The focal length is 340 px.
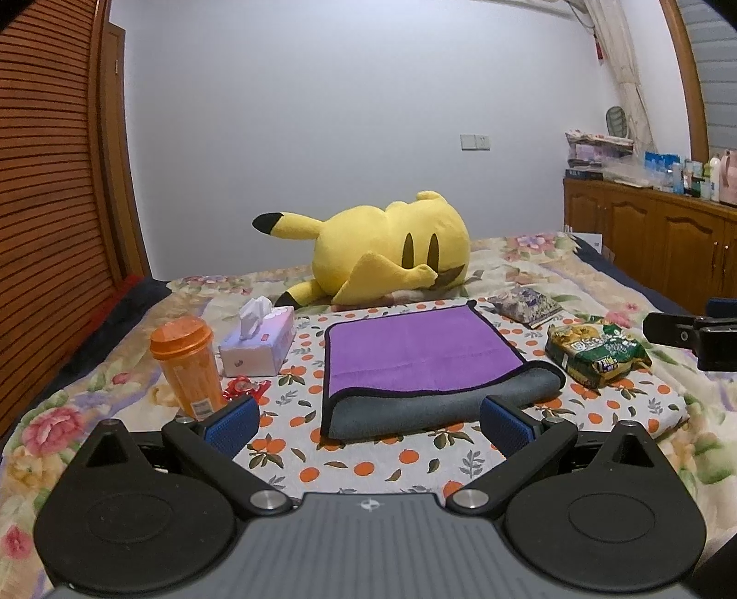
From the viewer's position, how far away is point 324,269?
79.0 cm

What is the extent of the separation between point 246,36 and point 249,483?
7.056ft

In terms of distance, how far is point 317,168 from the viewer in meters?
1.690

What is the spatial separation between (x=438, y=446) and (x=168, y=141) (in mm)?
2057

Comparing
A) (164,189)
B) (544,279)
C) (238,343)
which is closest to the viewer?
(238,343)

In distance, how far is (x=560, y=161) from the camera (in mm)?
1736

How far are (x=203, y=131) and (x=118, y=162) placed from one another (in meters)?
0.539

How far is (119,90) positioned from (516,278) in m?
2.267

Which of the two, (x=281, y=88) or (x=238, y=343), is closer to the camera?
(x=238, y=343)

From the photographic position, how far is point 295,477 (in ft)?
1.061

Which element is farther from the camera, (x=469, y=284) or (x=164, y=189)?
(x=164, y=189)

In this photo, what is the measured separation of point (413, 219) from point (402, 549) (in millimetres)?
805

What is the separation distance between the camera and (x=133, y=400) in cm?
47.1

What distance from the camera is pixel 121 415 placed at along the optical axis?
0.430 meters

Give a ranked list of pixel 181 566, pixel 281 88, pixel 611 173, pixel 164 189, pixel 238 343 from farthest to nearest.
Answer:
pixel 164 189 → pixel 281 88 → pixel 611 173 → pixel 238 343 → pixel 181 566

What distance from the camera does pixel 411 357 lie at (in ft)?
1.729

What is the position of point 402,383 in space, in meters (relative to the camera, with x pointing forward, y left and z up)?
(0.465, -0.043, -0.088)

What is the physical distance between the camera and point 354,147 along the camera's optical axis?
1.663 meters

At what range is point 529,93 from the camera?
5.131 feet

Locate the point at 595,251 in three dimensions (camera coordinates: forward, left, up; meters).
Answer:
(1.028, -0.807, 0.243)

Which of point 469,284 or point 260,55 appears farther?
point 260,55

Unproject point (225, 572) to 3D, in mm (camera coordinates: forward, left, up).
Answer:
(38, 22, -39)

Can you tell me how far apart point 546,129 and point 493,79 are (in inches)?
17.60
